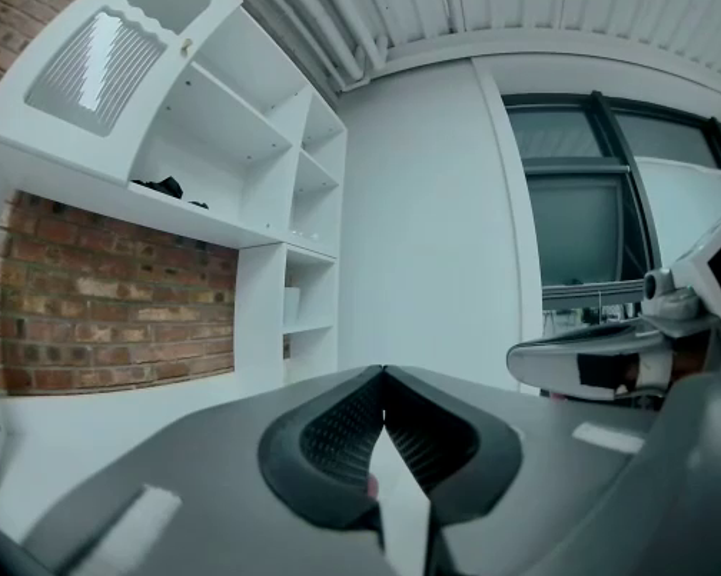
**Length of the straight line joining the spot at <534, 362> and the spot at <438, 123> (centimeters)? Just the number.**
139.9

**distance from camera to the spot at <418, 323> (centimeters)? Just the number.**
102.3

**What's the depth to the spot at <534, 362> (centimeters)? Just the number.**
11.2

